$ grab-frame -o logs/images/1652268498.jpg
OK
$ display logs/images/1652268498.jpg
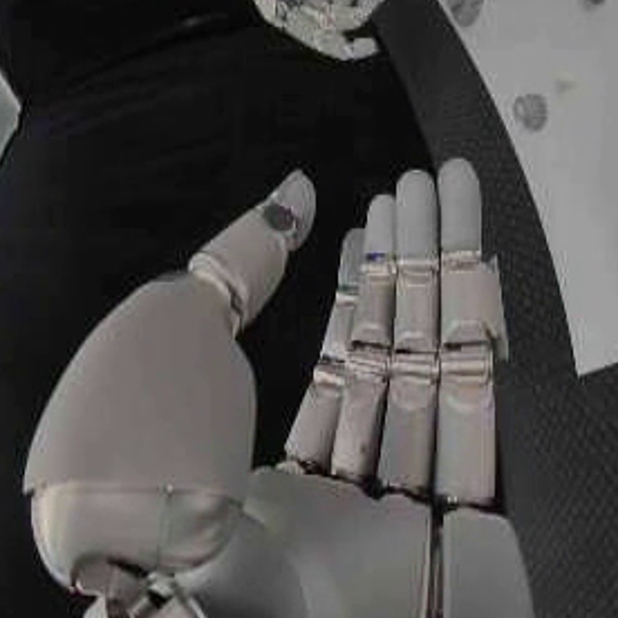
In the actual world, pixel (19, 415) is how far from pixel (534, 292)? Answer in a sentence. The real-world distance between pixel (19, 415) and pixel (534, 292) is approximately 114.0 cm.
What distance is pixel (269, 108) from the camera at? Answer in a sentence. The range from the camera to pixel (269, 108) is 90.9 cm.
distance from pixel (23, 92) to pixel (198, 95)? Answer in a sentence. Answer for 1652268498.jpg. The 3D distance between pixel (23, 92) and pixel (198, 95) comes to 126.8 cm.
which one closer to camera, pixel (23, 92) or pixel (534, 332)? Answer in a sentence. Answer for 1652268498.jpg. Comparing pixel (23, 92) and pixel (534, 332), the smaller distance from the camera belongs to pixel (534, 332).
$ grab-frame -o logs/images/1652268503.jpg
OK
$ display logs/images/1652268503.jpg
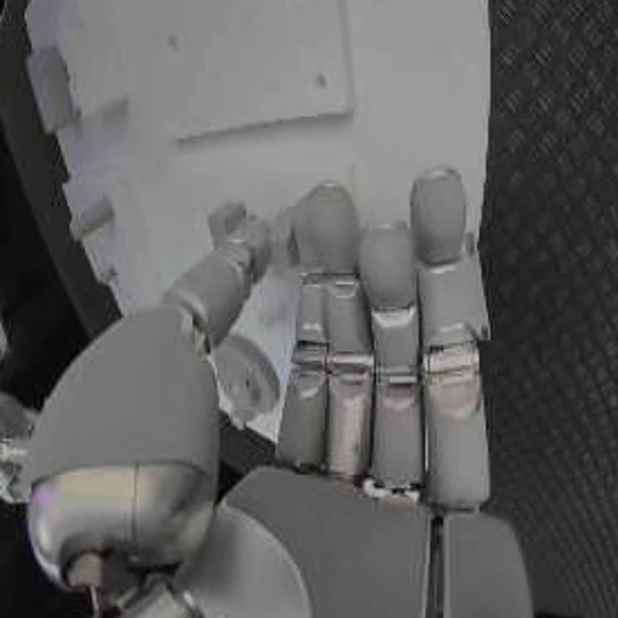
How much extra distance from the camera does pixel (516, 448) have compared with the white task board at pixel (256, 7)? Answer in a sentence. The camera's distance to pixel (516, 448) is greater than its distance to the white task board at pixel (256, 7) by 5.4 cm.
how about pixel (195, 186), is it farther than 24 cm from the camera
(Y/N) N
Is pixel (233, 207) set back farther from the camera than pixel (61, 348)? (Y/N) N
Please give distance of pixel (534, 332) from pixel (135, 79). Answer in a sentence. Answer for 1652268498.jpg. The distance from pixel (534, 332) to pixel (135, 79) is 154.2 cm.
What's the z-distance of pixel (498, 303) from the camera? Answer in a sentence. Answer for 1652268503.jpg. Judging by eye, pixel (498, 303) is 12.0 cm from the camera.
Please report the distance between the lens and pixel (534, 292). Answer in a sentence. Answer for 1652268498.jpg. The distance from the camera to pixel (534, 292) is 22.7 cm.
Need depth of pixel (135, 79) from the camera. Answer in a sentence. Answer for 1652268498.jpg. The camera is separated from pixel (135, 79) by 107.3 cm.
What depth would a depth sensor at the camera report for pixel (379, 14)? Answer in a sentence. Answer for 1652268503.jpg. The distance from the camera to pixel (379, 14) is 8.5 cm.
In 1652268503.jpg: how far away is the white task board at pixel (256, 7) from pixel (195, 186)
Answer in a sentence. The white task board at pixel (256, 7) lies at a distance from pixel (195, 186) of about 8.8 cm.
